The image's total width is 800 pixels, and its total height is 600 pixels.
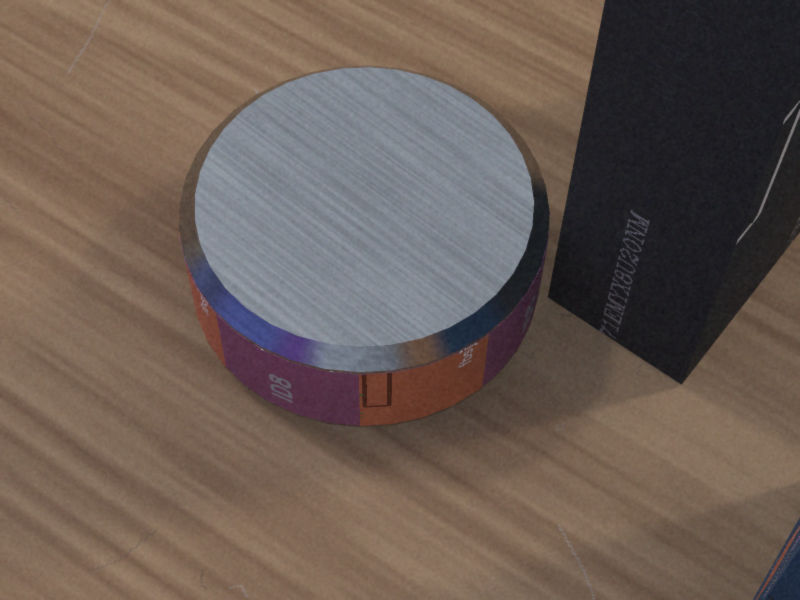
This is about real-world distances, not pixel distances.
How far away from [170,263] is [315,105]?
5.6cm

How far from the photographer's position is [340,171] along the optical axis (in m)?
0.328

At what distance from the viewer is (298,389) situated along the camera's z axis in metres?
0.318

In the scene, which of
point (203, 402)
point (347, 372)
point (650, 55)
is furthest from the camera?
point (203, 402)

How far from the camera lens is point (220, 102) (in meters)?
0.383

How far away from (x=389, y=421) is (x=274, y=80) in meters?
0.110

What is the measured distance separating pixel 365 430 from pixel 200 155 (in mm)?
75

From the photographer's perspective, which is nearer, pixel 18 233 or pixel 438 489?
pixel 438 489

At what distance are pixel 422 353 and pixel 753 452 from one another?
84mm

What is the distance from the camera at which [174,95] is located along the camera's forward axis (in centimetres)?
38.4

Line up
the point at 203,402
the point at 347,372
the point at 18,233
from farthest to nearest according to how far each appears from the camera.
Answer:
the point at 18,233, the point at 203,402, the point at 347,372

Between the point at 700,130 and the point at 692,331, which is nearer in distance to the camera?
the point at 700,130

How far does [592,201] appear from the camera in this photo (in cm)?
31.0

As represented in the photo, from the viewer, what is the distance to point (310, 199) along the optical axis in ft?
1.063

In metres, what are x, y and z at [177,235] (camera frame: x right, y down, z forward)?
(-0.056, -0.016, 0.361)

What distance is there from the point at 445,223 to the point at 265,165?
0.044 m

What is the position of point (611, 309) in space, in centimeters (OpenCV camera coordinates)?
(5.0, 0.2, 33.6)

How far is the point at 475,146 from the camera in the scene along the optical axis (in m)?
0.332

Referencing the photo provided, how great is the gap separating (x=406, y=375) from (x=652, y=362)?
67 millimetres

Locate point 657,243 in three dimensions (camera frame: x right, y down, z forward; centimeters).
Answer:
(5.5, -1.2, 30.5)

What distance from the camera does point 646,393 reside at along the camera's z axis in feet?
1.112

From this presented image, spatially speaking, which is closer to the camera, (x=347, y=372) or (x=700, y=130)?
(x=700, y=130)

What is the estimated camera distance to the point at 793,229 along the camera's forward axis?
349mm
